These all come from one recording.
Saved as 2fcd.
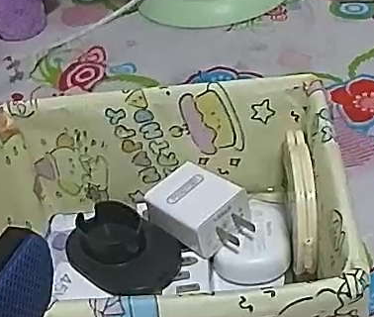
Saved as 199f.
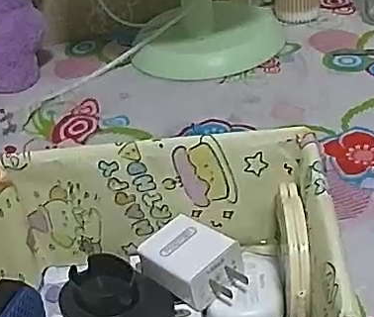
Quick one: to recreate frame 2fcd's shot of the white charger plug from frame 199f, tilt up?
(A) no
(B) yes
(A) no
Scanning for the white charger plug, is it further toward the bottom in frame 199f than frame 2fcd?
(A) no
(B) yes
(B) yes
